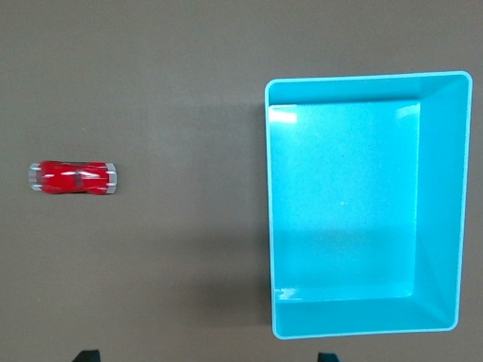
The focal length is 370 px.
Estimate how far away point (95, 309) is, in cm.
56.9
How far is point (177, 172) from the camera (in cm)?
53.8
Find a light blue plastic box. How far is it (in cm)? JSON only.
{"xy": [368, 151], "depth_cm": 53.5}
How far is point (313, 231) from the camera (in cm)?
55.3
